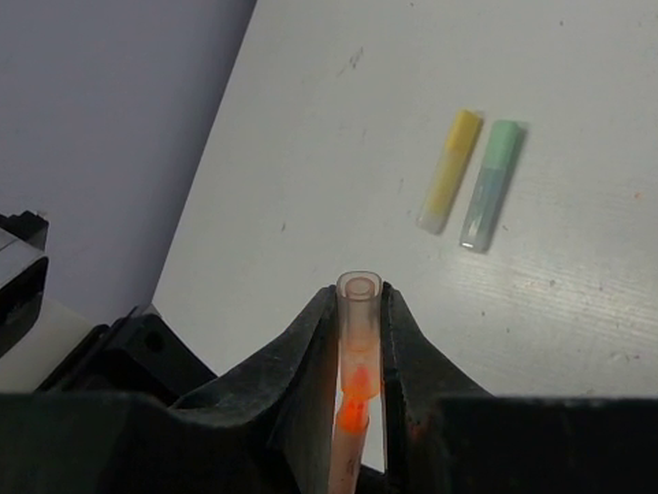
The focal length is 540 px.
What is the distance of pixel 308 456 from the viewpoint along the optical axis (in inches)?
3.47

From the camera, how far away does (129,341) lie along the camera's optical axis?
0.20m

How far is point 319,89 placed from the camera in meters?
0.66

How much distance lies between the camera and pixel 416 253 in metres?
0.51

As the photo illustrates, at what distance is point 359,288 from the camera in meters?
0.14

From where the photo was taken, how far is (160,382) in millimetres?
204

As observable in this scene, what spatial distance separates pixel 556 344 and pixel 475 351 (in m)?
0.07

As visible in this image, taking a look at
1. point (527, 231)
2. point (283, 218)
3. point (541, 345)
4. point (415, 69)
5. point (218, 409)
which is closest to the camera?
point (218, 409)

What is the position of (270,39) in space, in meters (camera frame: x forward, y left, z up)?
(0.759, 0.082, 0.293)

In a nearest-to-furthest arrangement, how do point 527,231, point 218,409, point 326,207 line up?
point 218,409 < point 527,231 < point 326,207

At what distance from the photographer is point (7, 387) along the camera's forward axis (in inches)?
7.53

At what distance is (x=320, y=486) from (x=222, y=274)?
0.61 m

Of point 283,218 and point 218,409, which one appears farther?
point 283,218

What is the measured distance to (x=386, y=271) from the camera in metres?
0.53

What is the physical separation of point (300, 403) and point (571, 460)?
5.4cm

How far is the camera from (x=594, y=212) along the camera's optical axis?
0.40m

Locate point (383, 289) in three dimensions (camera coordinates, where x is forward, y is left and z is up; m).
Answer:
(0.144, -0.015, -0.011)

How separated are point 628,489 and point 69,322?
216mm

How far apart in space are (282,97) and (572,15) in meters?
0.37

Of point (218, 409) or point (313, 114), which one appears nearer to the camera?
point (218, 409)

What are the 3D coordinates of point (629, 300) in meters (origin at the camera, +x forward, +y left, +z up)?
(0.372, -0.218, -0.039)

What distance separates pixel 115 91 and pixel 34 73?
0.10 metres

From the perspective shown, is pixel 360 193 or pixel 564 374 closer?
pixel 564 374
